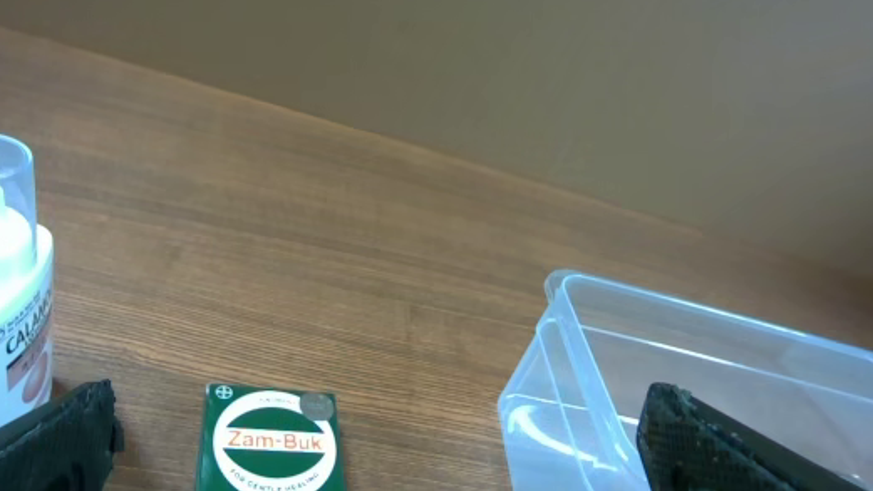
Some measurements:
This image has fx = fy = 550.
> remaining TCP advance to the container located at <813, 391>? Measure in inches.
7.5in
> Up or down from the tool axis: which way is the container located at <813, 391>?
Down
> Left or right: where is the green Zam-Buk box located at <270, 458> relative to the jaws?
Left
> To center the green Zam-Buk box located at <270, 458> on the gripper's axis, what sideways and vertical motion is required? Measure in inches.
1.9in left, 5.0in down
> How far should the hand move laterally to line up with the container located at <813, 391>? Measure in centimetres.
27.7cm right
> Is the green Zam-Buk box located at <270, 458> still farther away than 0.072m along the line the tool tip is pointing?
Yes
